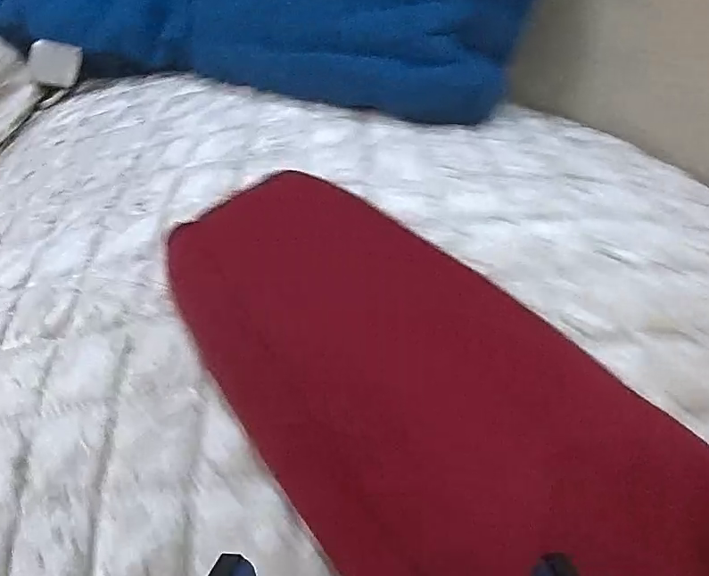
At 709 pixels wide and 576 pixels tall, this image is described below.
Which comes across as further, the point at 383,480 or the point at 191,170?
the point at 191,170

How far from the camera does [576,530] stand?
0.127 meters

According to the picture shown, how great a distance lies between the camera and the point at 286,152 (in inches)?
10.84

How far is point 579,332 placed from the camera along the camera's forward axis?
0.188 metres

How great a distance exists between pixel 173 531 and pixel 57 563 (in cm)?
3.8

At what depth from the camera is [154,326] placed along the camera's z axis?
0.190 m

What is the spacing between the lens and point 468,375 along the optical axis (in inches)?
6.34

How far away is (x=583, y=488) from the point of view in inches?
5.30

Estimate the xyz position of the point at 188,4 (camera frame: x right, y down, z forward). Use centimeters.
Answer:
(-11.5, -20.5, 33.7)

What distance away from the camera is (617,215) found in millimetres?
244

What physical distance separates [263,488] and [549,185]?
0.647 ft

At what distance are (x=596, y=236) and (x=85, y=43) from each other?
0.363m

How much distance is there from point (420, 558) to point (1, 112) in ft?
1.254

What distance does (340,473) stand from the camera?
0.144 metres

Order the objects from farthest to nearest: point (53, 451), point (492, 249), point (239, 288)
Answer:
point (492, 249) > point (239, 288) > point (53, 451)

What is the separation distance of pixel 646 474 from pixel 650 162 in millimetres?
243

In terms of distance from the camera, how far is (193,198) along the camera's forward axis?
248mm

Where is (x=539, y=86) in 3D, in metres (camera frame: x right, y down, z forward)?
(0.129, -0.153, 0.367)

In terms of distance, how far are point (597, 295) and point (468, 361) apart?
7.4 centimetres

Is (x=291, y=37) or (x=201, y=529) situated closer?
(x=201, y=529)

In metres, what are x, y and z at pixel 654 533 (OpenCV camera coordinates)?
(0.083, 0.064, 0.123)

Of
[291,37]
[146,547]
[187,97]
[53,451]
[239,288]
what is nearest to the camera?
[146,547]
